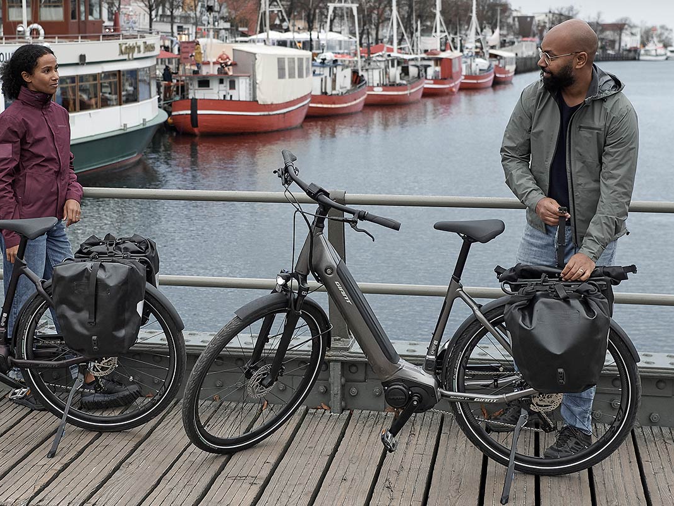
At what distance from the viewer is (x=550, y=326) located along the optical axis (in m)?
4.11

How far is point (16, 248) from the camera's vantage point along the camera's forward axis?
16.2ft

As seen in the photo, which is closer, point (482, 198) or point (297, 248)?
point (482, 198)

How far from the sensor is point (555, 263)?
455cm

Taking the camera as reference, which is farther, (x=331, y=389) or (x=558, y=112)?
(x=331, y=389)

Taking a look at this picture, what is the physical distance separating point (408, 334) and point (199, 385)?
1132cm

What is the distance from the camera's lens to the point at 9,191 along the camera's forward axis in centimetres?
501

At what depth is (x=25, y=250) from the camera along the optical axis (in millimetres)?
4966

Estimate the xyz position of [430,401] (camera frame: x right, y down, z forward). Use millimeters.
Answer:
(354, 566, 4548)

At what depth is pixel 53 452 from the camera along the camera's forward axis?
4661 millimetres

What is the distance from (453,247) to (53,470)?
55.2 ft

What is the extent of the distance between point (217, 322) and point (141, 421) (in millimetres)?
11070

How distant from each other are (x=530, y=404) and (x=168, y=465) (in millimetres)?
1415

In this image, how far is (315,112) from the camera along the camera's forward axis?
53.7 metres

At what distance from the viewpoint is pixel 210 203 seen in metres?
24.5

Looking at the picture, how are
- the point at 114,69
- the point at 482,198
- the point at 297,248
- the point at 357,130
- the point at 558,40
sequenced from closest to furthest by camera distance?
the point at 558,40 → the point at 482,198 → the point at 297,248 → the point at 114,69 → the point at 357,130

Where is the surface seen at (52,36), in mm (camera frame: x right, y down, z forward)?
(-7309, -5558, 30154)

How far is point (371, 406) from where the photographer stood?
206 inches

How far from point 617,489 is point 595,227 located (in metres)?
0.97

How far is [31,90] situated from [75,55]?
22430 mm

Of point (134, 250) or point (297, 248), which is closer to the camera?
point (134, 250)

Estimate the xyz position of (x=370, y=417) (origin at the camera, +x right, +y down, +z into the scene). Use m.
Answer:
(0.14, 0.71, 5.19)

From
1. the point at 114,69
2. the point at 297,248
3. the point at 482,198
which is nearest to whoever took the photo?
the point at 482,198
